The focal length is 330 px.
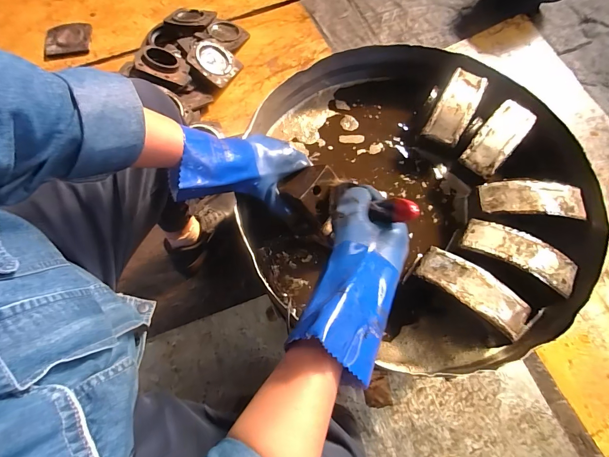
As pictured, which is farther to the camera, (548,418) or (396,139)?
(548,418)

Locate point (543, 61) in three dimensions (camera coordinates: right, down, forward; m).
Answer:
(0.910, -0.636, 1.248)

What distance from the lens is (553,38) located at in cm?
130.7

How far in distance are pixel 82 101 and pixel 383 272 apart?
0.33 meters

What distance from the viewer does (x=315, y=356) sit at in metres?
0.30

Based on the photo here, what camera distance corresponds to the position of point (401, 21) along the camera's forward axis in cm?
133.7

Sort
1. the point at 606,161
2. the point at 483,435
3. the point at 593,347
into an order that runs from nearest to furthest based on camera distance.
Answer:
the point at 483,435
the point at 593,347
the point at 606,161

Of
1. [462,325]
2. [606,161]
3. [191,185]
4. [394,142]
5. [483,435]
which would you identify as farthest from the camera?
[606,161]

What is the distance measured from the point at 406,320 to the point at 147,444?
394 mm

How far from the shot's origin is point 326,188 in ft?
1.68

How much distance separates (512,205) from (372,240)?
33.2cm

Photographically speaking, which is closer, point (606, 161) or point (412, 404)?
point (412, 404)

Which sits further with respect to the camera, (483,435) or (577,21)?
(577,21)

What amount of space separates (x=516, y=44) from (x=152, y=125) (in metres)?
1.49

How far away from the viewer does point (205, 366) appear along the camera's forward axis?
79.6cm

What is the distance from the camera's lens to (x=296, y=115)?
67.4cm

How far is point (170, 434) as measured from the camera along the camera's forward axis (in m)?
0.37

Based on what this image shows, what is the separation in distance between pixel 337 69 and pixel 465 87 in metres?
0.25

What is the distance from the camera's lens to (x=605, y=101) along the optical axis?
1202 mm

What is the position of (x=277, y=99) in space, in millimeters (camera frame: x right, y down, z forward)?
(-54, -258, 647)

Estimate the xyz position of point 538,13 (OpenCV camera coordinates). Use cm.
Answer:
(97.8, -90.0, 136.7)

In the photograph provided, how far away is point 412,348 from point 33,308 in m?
0.49

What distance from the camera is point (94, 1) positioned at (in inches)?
54.47
